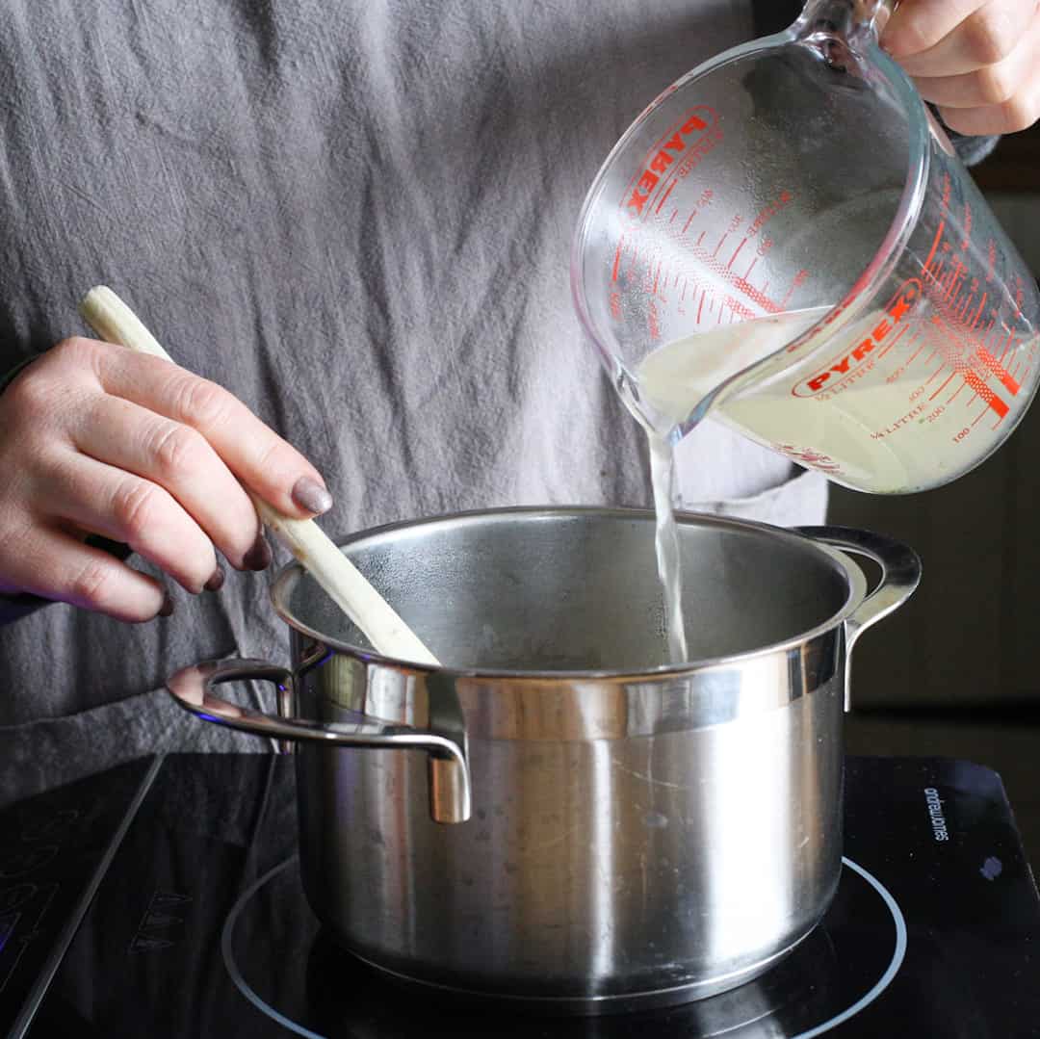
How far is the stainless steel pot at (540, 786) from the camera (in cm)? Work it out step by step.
Edge pixels: (167, 688), (848, 688)
Physical size: about 25.0 cm
Size in pixels = 848 - 167 = 681 px
Focal length: about 1390 px
Depth = focal length * physical size / size in pixels = 1390 * 25.0 / 681 = 51.0 cm
